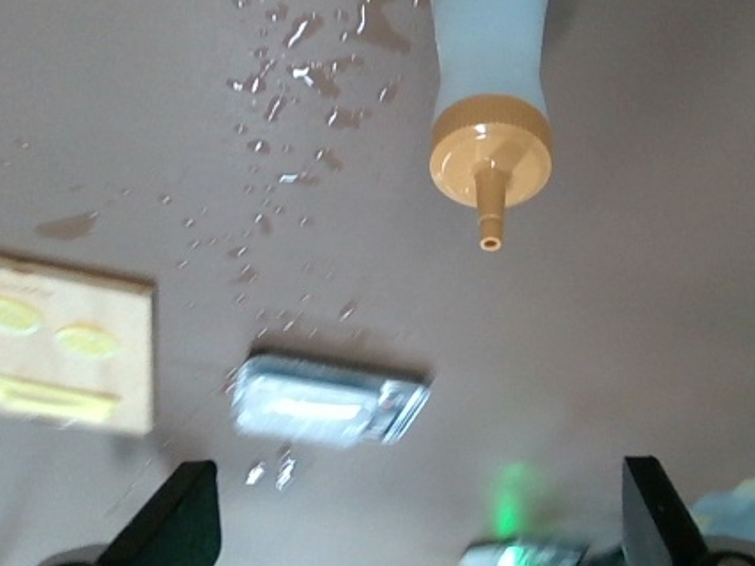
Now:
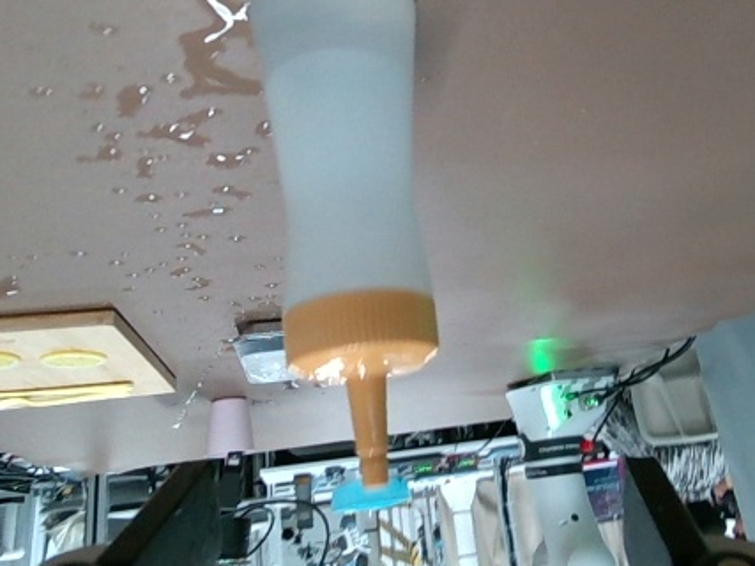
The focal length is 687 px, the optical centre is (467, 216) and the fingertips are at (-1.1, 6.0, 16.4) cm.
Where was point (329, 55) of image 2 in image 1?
out of view
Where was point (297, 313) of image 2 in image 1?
[447, 112]
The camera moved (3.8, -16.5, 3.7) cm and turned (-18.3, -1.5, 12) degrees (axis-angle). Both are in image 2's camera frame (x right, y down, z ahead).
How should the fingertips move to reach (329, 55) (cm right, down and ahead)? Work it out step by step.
Match in image 1: out of view, so can't triangulate
Depth ≈ 25.4 cm
Right of the camera = (x - centre x) · depth / focal length = (329 - 467) · 25.4 / 687 = -5.1 cm
Down from the camera = (y - centre y) · depth / focal length = (55 - 216) · 25.4 / 687 = -6.0 cm
Offset = (right, down, depth) - fingertips = (-5.1, -6.0, 25.4) - (-1.1, 6.0, 16.4) = (-4.0, -12.0, 9.0) cm
Would closing now pinch that exact spot? no
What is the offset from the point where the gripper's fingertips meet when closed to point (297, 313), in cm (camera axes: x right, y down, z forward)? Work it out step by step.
Match in image 1: (447, 112)
Lens distortion: small
Without the rotation = (447, 112) rotated by (18.3, 1.5, -12) degrees = (416, -125)
Parallax in y = -125 - 313 = -438 px
Pixels from centre = -125 - 216 = -341 px
Depth = (focal length · move down - pixels from centre · move ahead) / parallax = (687 · (-16.5) - (-341) · 3.7) / (-438) = (-11335.5 - (-1261.7)) / (-438) = -10073.8 / (-438) = 23.0 cm
Right of the camera = (x - centre x) · depth / focal length = (297 - 467) · 23.0 / 687 = -5.7 cm
Down from the camera = (y - centre y) · depth / focal length = (313 - 216) · 23.0 / 687 = 3.2 cm
Offset = (right, down, depth) - fingertips = (-5.7, 3.2, 23.0) - (-1.1, 6.0, 16.4) = (-4.6, -2.8, 6.6) cm
Would closing now pinch that exact spot? no
